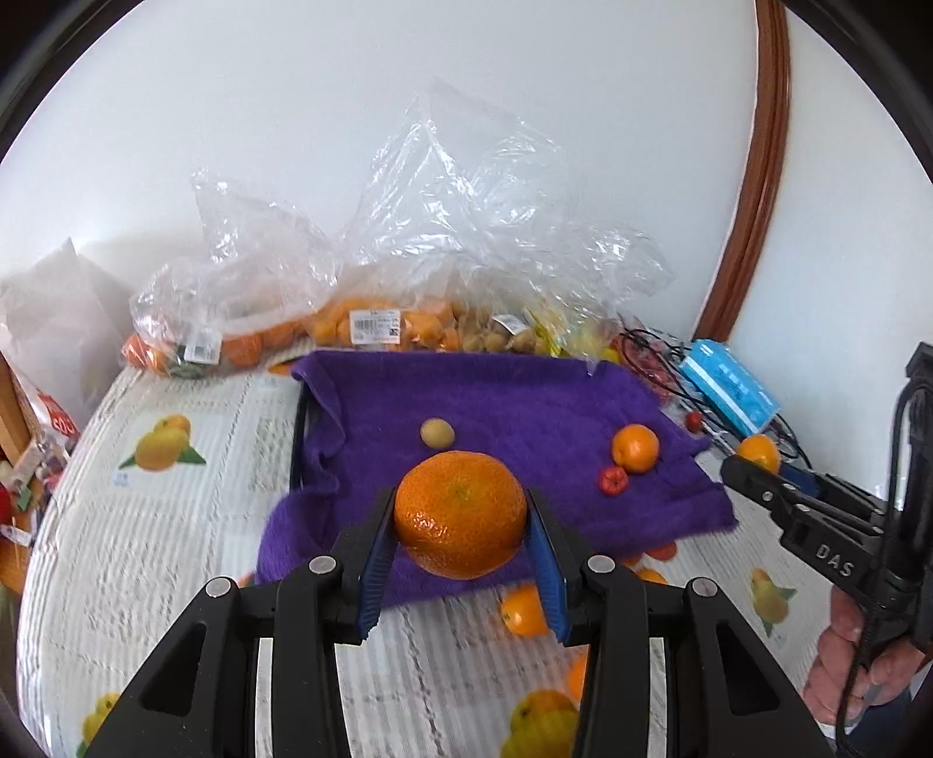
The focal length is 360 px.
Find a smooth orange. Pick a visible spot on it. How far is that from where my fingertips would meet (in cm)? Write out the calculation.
Where the fingertips would meet: at (460, 497), depth ≈ 13.1 cm
Smooth orange: at (461, 511), depth ≈ 9.7 cm
Ahead = object depth − fingertip depth = 9.7 − 13.1 = -3.4 cm
Right of the fingertips ≈ 0.0 cm
Down from the fingertips ≈ -0.5 cm
Distance = √(ahead² + right² + down²) = √((-3.4)² + 0.0² + (-0.5)²) = 3.4 cm
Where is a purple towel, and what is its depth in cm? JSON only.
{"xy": [549, 419], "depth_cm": 34.0}
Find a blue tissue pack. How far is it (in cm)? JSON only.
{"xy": [711, 367], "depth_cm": 40.7}
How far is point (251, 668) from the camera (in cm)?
5.4
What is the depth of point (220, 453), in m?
0.232
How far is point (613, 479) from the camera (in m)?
0.265
